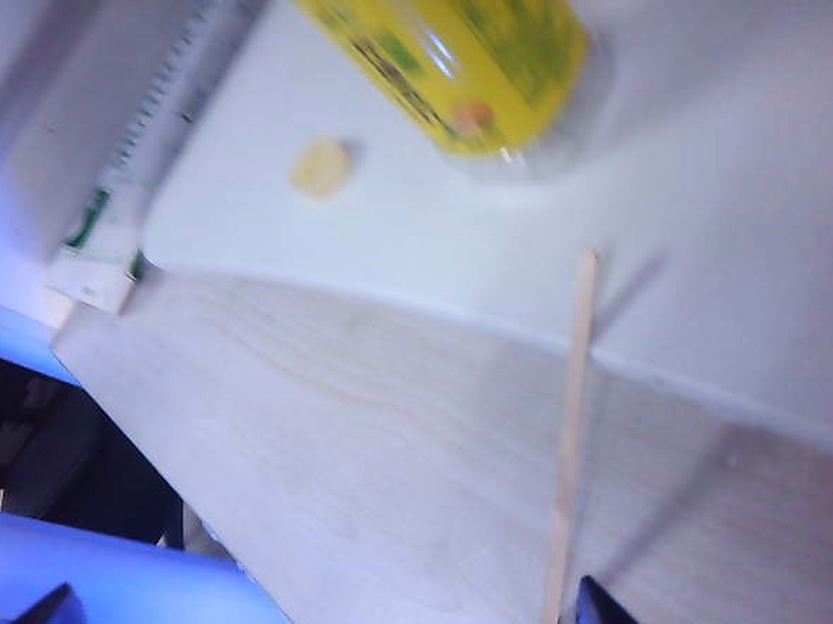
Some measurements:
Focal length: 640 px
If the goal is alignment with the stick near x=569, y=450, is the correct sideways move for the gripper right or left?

Right

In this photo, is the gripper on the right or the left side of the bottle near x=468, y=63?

Left

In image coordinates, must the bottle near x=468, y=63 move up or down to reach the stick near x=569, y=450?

Down

